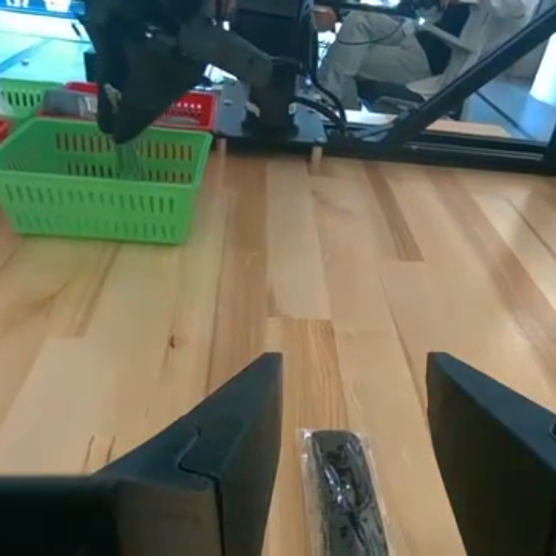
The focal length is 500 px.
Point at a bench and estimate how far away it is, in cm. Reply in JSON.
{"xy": [468, 246], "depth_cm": 45.1}
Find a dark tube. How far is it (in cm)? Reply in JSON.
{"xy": [342, 473], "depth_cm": 24.5}
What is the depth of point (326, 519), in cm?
22.6
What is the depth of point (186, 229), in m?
0.386
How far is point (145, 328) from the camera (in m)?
0.314
